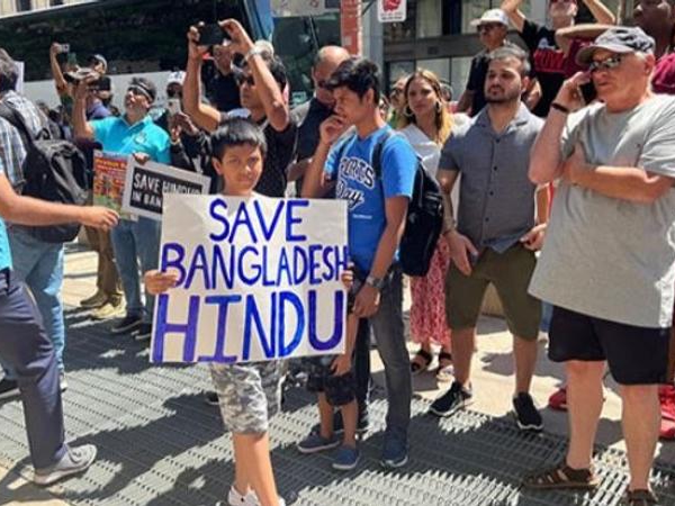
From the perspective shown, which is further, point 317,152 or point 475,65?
point 475,65

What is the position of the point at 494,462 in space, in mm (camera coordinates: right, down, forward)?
(722, 968, 3203)

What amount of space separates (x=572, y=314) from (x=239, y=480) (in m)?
1.52

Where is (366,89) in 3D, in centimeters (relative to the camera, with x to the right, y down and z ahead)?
(12, -67, 282)

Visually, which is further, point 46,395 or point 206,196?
point 46,395

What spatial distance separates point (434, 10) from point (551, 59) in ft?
70.1

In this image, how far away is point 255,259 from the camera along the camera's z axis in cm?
261

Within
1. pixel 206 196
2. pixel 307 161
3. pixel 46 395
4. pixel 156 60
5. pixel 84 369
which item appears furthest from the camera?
pixel 156 60

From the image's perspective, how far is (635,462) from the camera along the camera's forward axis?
2.72 metres

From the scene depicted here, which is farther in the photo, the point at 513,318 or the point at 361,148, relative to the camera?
the point at 513,318

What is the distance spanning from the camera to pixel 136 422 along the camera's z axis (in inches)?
147

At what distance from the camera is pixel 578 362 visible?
9.33 ft

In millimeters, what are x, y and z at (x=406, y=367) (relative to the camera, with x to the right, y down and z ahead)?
(316, 525, 3170)

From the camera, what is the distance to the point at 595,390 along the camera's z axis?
9.42ft

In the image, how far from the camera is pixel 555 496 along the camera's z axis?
2.91 m

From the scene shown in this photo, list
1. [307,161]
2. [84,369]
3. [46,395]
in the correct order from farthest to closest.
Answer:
[84,369], [307,161], [46,395]

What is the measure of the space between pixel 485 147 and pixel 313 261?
1158 mm

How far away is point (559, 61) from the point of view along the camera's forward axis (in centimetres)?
457

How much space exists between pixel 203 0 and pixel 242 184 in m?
10.1

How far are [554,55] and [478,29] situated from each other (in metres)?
0.54

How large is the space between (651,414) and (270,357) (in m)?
1.47

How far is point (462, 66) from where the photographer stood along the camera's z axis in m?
24.1

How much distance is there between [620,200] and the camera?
8.31 ft
